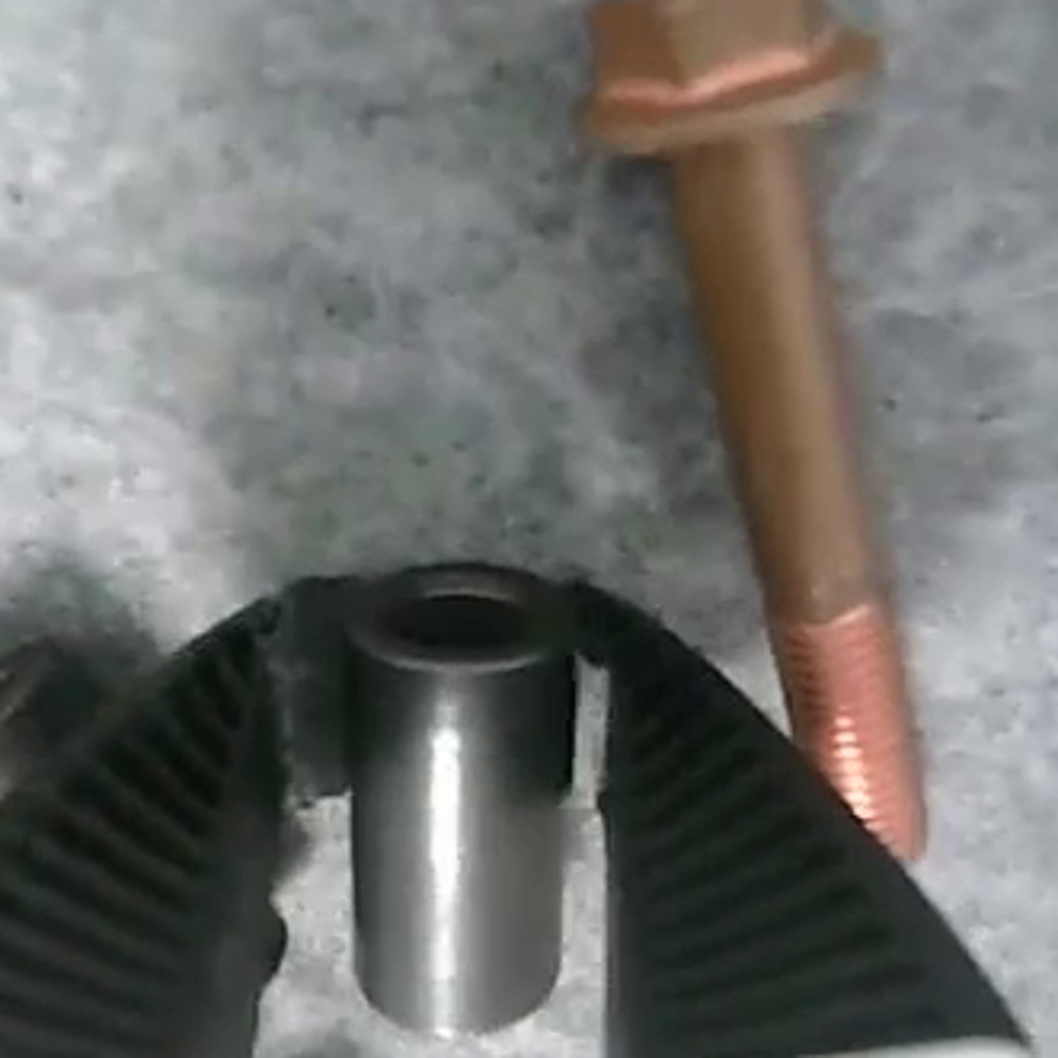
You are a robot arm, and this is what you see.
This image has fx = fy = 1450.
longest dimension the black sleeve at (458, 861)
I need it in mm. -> Around 35 mm long.
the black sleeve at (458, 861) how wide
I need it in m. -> Just about 0.016 m.
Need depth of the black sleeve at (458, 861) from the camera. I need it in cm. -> 10.5 cm, roughly.
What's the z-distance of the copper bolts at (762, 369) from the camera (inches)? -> Close to 3.8 in.
